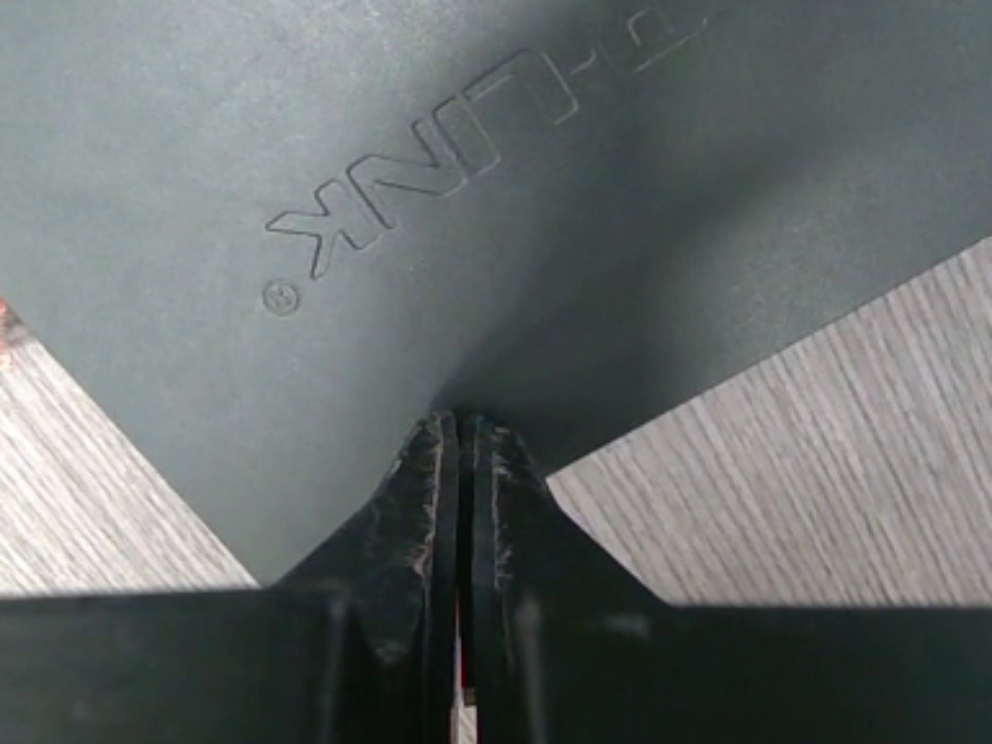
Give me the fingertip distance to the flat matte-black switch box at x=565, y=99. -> Approximately 0.052 metres
